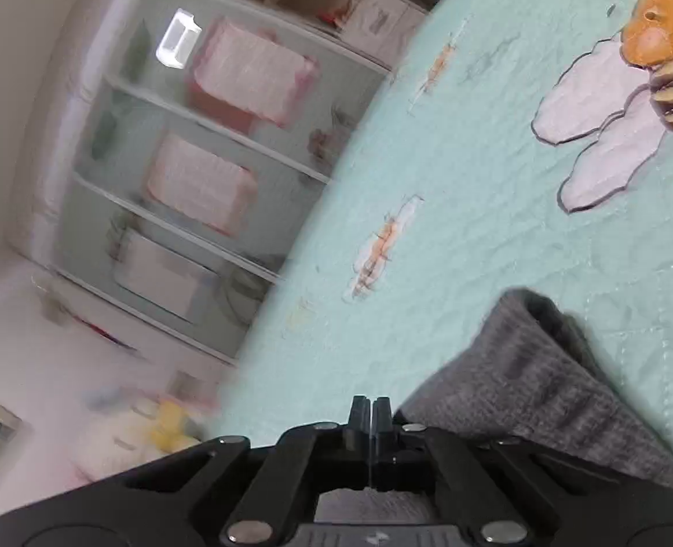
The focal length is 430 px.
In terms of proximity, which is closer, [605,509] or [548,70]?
[605,509]

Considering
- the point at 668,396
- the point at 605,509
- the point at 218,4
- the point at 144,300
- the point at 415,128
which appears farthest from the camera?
the point at 144,300

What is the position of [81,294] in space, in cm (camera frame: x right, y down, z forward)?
(-176.1, 10.9, 259.7)

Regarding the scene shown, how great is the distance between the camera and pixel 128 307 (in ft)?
8.810

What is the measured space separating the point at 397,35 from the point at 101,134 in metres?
1.819

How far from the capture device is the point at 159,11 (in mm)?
1991

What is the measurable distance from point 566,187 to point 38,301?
2979 mm

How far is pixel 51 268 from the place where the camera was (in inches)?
102.07

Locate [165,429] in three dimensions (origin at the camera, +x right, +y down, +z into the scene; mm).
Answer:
(-700, 608, 1558)

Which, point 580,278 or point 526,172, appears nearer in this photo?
point 580,278

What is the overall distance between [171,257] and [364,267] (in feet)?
7.621

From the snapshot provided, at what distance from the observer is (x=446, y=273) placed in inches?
10.29

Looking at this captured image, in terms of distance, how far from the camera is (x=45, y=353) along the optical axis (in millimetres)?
2033

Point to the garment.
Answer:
(540, 376)

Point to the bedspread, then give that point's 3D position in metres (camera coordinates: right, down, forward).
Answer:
(494, 215), at (0.088, -0.033, 0.230)

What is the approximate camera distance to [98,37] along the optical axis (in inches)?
79.79

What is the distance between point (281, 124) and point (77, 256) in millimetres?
1637

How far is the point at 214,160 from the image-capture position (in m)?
2.348

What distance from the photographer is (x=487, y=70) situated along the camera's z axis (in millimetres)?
383
